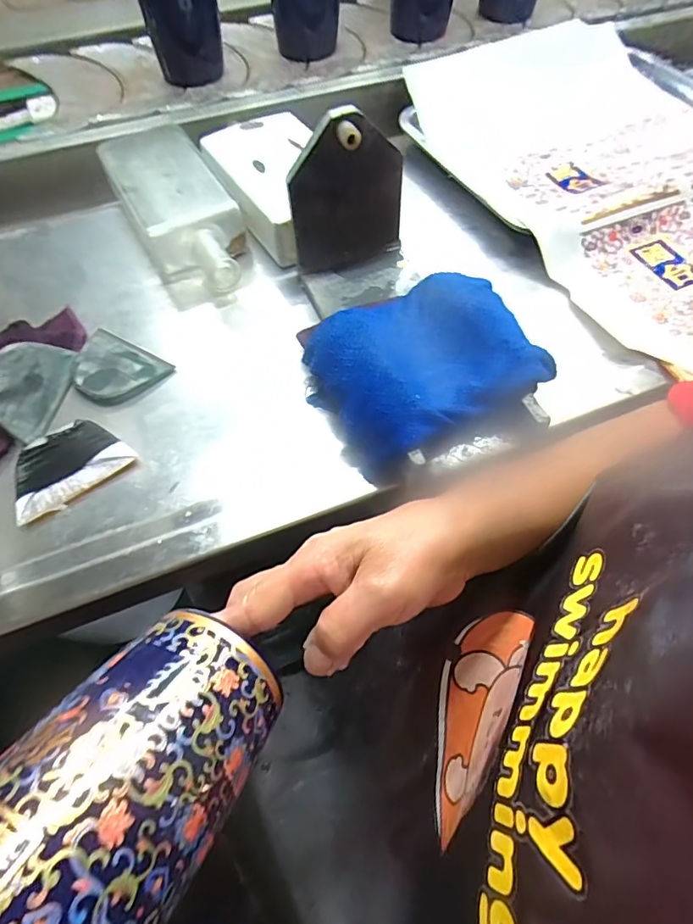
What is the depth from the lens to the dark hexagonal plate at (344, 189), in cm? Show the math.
Edges: (342, 106), (342, 271)
Actual size parallel to the image plane ≈ 13.6 cm
Size in the image = 271 - 106 = 165 px
Focal length ≈ 500 px
Distance = focal length × actual size / size in the image = 500 × 13.6 / 165 = 41.2 cm
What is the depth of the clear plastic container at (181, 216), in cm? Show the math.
Edges: (131, 133), (227, 296)
Actual size parallel to the image plane ≈ 18.5 cm
Size in the image = √((227 - 131)² + (296 - 133)²) = 189 px
Distance = focal length × actual size / size in the image = 500 × 18.5 / 189 = 48.9 cm
